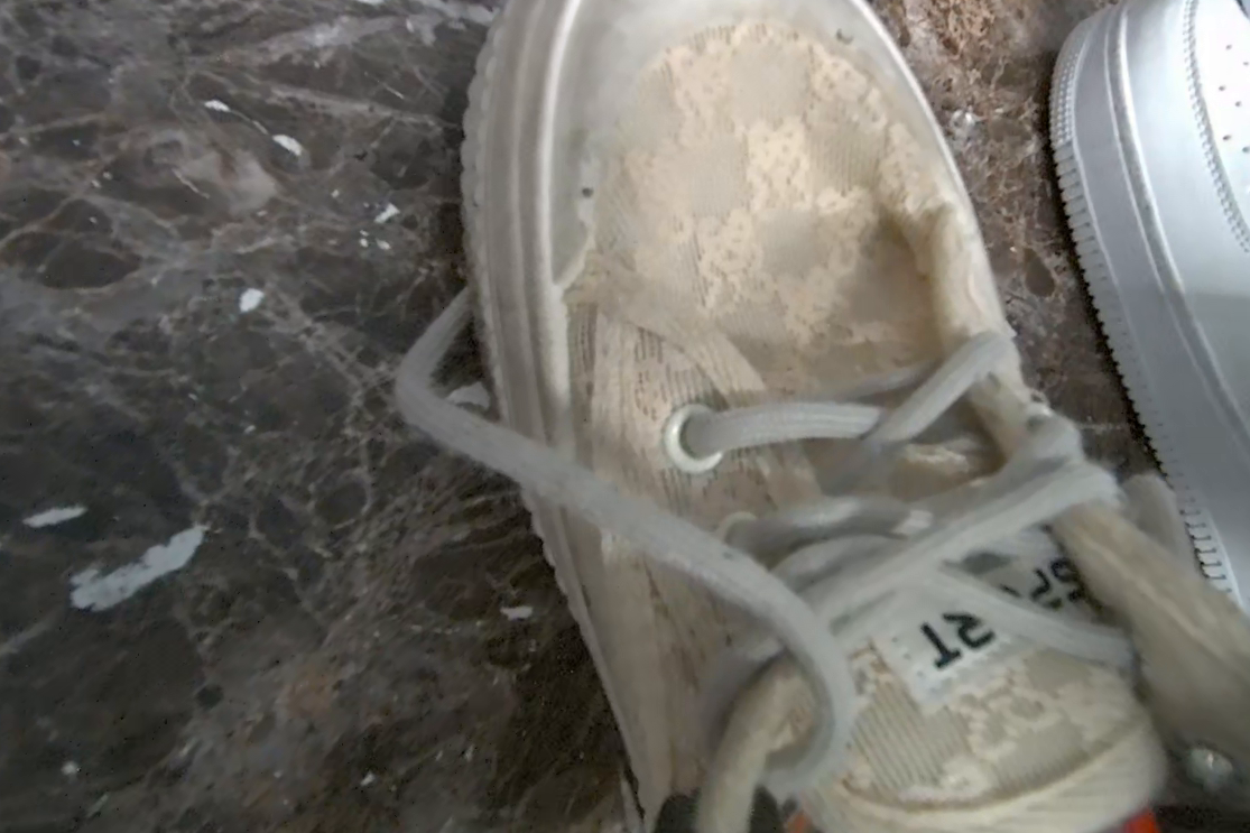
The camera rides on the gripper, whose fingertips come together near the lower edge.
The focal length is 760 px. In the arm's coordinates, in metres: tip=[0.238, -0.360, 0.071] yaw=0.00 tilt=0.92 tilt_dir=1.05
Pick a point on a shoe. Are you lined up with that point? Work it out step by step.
Shoe: at (762, 233)
Where the gripper would land if lowered vertically: (533, 766)
Error right in the picture ≈ 0.016 m
Error up in the picture ≈ 0.083 m
Picture right, in the arm's axes = (cos(yaw), sin(yaw)) = (cos(0.00), sin(0.00)) = (1.000, 0.000)
Picture up, in the arm's axes = (-sin(yaw), cos(yaw)) = (0.000, 1.000)
Move = error right · picture right + error up · picture up = 0.016 · (1.000, 0.000) + 0.083 · (0.000, 1.000) = (0.016, 0.083) m
Target = tip + move = (0.238, -0.360) + (0.016, 0.083) = (0.254, -0.277) m
Distance to move = √(0.016² + 0.083²) = 0.085 m
Lined up (within 0.02 m)? 0.085 ≥ 0.02, so no
